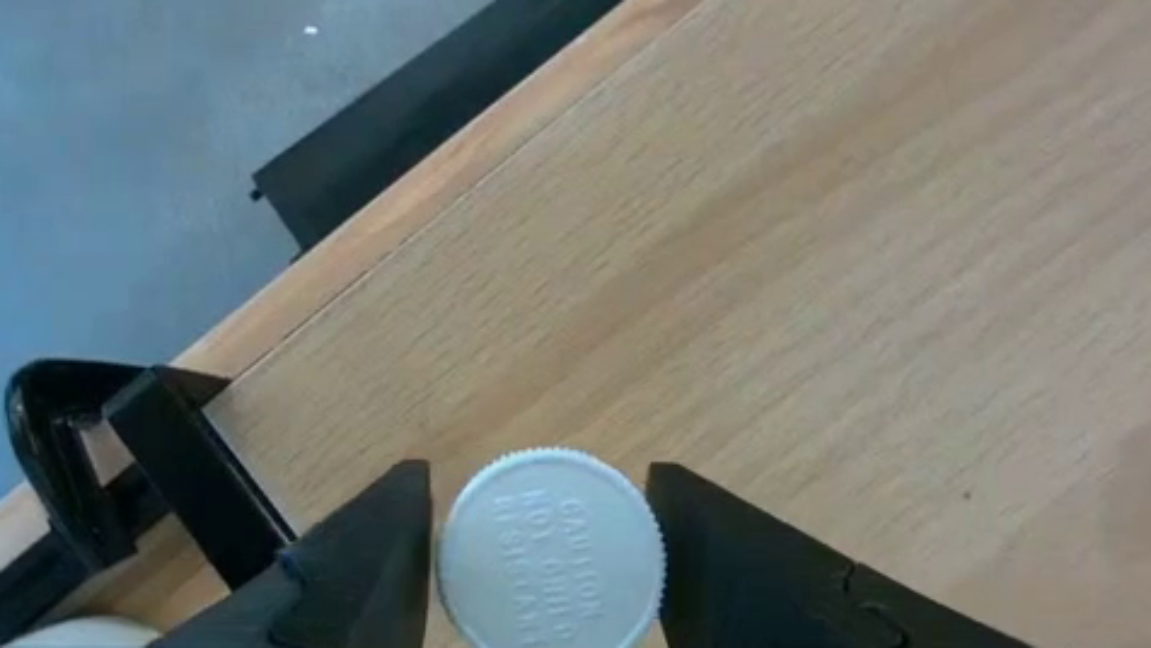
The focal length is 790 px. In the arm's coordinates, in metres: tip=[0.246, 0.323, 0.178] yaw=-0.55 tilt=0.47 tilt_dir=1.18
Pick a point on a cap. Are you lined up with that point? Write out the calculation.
Cap: at (547, 557)
Spot straight below the gripper: (554, 501)
Gap right in the picture ≈ 0.000 m
Gap up in the picture ≈ -0.005 m
Picture right, in the arm's axes = (cos(yaw), sin(yaw)) = (cos(-0.55), sin(-0.55)) = (0.853, -0.523)
Picture up, in the arm's axes = (-sin(yaw), cos(yaw)) = (0.523, 0.853)
Move = gap right × picture right + gap up × picture up = 0.000 × (0.853, -0.523) + (-0.005) × (0.523, 0.853) = (-0.003, -0.004) m
Target = tip + move = (0.246, 0.323) + (-0.003, -0.004) = (0.243, 0.319) m
Distance to move = √((-0.003)² + (-0.004)²) = 0.005 m
Lined up (within 0.02 m)? 0.005 < 0.02, so yes
